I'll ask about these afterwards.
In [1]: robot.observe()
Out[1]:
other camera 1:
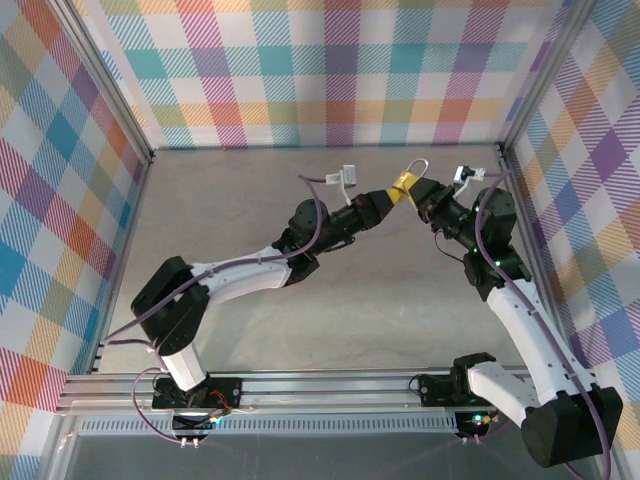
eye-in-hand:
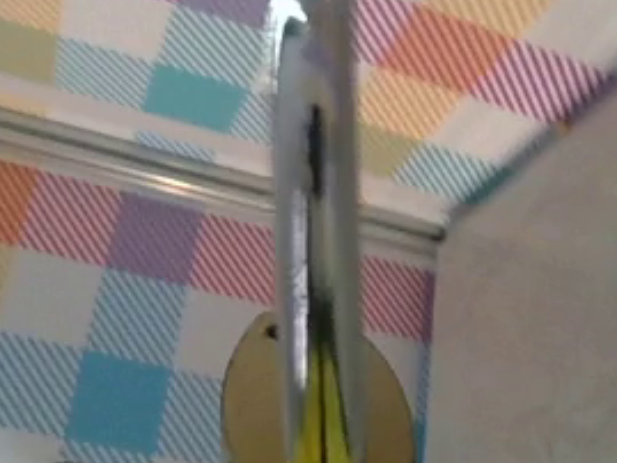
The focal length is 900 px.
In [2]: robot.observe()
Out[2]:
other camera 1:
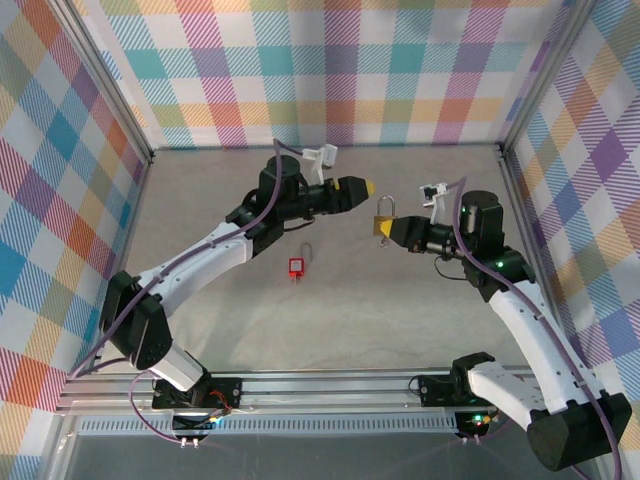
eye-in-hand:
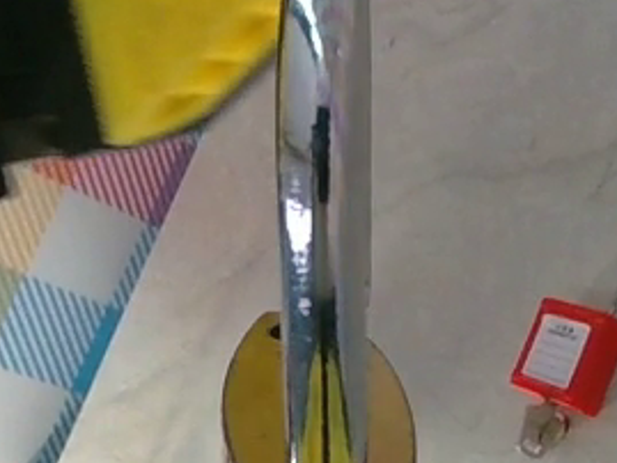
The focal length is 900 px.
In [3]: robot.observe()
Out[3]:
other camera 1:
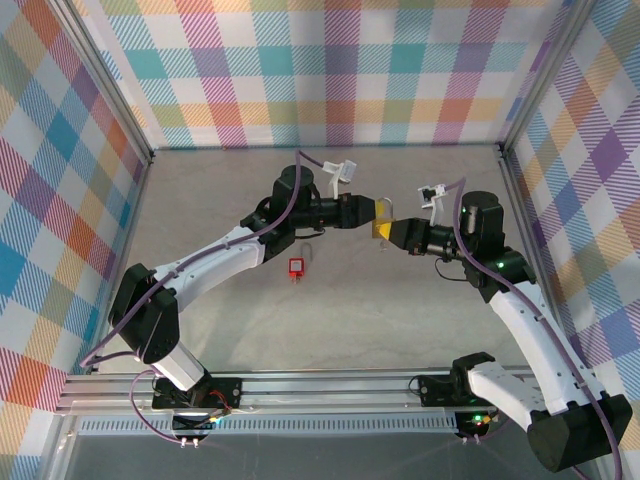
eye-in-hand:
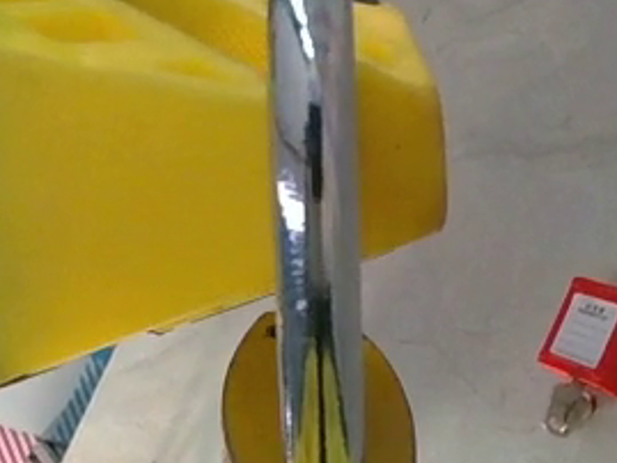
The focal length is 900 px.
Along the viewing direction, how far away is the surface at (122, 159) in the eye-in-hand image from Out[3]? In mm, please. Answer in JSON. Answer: {"value_mm": 79}
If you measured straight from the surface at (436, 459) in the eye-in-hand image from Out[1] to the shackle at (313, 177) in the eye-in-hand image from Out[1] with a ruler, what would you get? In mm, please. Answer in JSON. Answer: {"value_mm": 820}
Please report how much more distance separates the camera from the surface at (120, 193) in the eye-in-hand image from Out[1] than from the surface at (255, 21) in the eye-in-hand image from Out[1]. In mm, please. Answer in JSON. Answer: {"value_mm": 204}
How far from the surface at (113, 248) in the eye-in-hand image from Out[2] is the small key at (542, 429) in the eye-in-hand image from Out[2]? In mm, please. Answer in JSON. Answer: {"value_mm": 529}
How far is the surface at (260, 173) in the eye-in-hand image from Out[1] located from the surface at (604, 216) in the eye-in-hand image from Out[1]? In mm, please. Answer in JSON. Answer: {"value_mm": 403}
